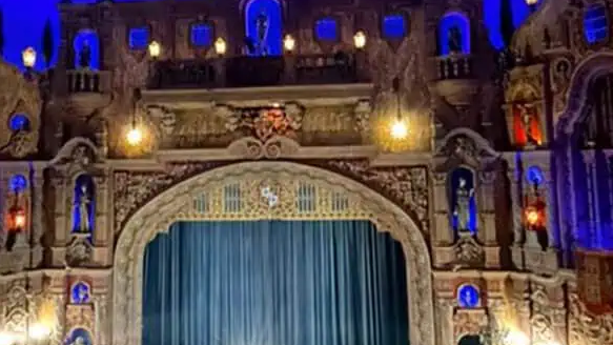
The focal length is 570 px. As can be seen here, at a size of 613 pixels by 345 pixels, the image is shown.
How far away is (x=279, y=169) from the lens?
17173 millimetres

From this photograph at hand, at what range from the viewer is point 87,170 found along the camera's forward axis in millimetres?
16974

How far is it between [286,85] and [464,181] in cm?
585

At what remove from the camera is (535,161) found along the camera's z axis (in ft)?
51.0

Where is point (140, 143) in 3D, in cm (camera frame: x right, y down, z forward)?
(-510, -88, 1717)

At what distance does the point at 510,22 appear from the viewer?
17.6m

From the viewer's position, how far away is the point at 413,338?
1690 cm

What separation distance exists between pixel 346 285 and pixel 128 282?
6924mm

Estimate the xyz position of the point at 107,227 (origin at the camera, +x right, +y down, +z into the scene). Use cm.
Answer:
(-611, 169, 1702)

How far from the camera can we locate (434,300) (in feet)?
54.6

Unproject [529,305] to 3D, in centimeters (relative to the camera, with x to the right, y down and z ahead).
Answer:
(598, 360, 1563)

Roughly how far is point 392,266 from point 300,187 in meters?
3.89

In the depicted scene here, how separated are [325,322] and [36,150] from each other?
10447 mm

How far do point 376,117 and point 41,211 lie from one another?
34.1 ft

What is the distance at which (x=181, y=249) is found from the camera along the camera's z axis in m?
18.9

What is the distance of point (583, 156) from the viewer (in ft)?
48.8

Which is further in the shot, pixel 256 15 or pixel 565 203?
pixel 256 15

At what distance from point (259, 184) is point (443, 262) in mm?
5874

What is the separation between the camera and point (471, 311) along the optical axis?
16.4 metres
